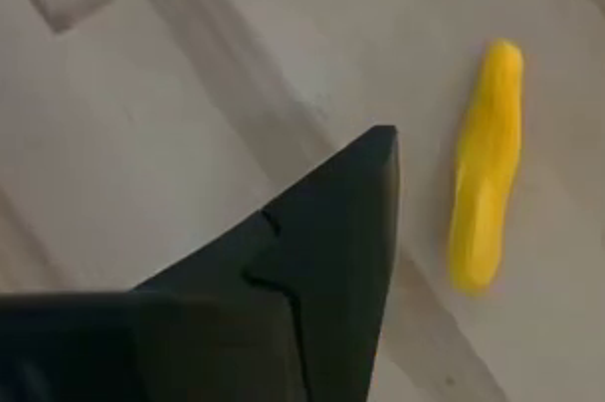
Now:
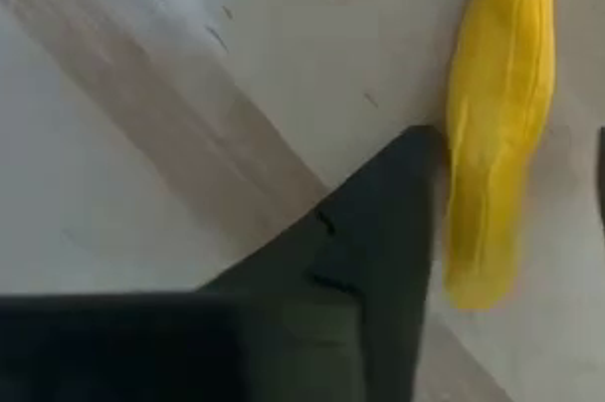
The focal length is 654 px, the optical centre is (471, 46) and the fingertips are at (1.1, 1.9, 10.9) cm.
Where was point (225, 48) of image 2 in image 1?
[327, 124]
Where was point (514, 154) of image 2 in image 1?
[495, 192]
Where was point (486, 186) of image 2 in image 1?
[476, 210]
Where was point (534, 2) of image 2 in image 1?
[507, 98]
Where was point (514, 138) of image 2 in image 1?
[495, 182]
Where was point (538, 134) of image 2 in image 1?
[510, 180]
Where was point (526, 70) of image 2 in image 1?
[501, 139]
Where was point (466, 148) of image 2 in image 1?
[464, 188]
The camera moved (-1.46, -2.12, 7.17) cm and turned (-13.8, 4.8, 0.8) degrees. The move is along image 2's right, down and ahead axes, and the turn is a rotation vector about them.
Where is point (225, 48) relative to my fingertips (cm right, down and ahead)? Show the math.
In image 1: (327, 124)
Lens distortion: small
Corrected for the turn = (327, 124) rotated by (13.8, -4.8, -0.8) degrees = (268, -32)
Parallax in y = -32 − 48 = -80 px
Pixels from centre = -32 − 46 = -78 px
Depth = (focal length × move down − pixels from centre × move ahead) ÷ parallax = (654 × (-2.12) − (-78) × 7.17) ÷ (-80) = (-1386.48 − (-559.26)) ÷ (-80) = -827.22 ÷ (-80) = 10.3 cm
Right of the camera = (x − centre x) × depth ÷ focal length = (225 − 471) × 10.3 ÷ 654 = -3.9 cm
Down from the camera = (y − centre y) × depth ÷ focal length = (48 − 46) × 10.3 ÷ 654 = 0.0 cm
From the fingertips = (right, down, depth) − fingertips = (-3.9, 0.0, 10.3) − (1.1, 1.9, 10.9) = (-5.0, -1.9, -0.6) cm
Between the fingers? no
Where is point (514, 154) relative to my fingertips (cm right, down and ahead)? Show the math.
In image 1: (495, 192)
Lens distortion: small
Corrected for the turn = (495, 192) rotated by (13.8, -4.8, -0.8) degrees = (441, 32)
Parallax in y = 32 − 154 = -122 px
Pixels from centre = 32 − 46 = -14 px
Depth = (focal length × move down − pixels from centre × move ahead) ÷ parallax = (654 × (-2.12) − (-14) × 7.17) ÷ (-122) = (-1386.48 − (-100.38)) ÷ (-122) = -1286.1 ÷ (-122) = 10.5 cm
Right of the camera = (x − centre x) × depth ÷ focal length = (514 − 471) × 10.5 ÷ 654 = 0.7 cm
Down from the camera = (y − centre y) × depth ÷ focal length = (154 − 46) × 10.5 ÷ 654 = 1.7 cm
From the fingertips = (right, down, depth) − fingertips = (0.7, 1.7, 10.5) − (1.1, 1.9, 10.9) = (-0.4, -0.2, -0.4) cm
Between the fingers? yes
